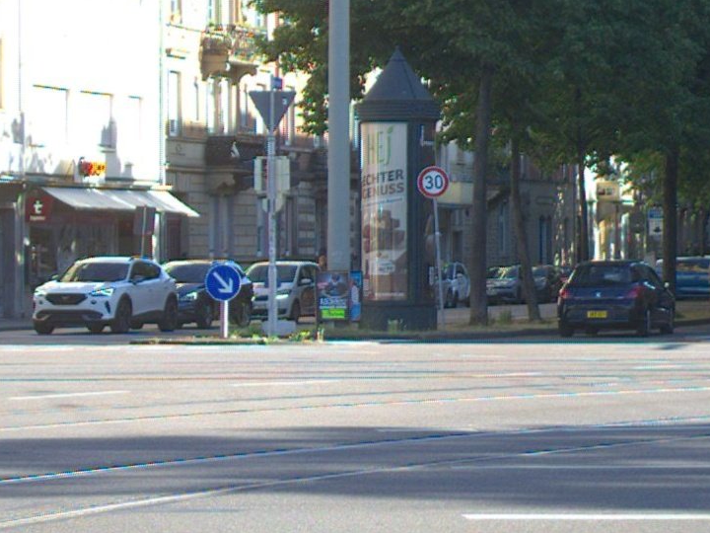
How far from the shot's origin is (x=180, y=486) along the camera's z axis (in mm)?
18754

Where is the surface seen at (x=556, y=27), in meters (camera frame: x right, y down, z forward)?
(4.11, -4.83, 68.78)

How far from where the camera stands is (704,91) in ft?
246

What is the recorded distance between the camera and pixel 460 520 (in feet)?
55.3

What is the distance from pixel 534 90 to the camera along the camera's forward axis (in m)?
74.3

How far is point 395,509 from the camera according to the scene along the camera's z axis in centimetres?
1757

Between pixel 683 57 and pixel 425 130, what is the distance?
713cm

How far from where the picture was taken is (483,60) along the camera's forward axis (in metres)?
70.8

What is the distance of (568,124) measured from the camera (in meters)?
77.1

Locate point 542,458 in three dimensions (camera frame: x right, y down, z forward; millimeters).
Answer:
(1161, 1182, 20939)

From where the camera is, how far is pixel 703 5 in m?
69.1

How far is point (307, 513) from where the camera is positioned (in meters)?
17.1

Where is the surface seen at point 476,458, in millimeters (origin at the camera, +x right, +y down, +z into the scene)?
(756, 1179, 20959)
